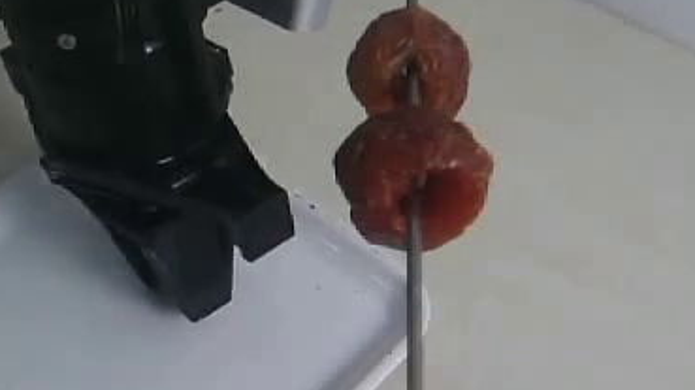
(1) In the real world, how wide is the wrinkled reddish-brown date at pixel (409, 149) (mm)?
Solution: About 21mm, judging by the image.
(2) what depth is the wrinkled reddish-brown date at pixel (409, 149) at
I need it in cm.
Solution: It's 13.1cm away.
